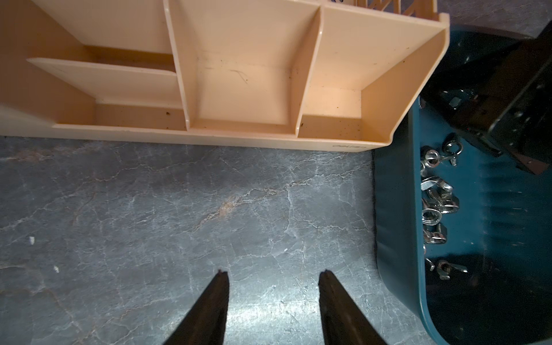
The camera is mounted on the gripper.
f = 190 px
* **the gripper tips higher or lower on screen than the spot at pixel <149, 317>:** higher
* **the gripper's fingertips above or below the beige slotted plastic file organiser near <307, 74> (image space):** below
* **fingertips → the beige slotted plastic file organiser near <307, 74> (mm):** 115
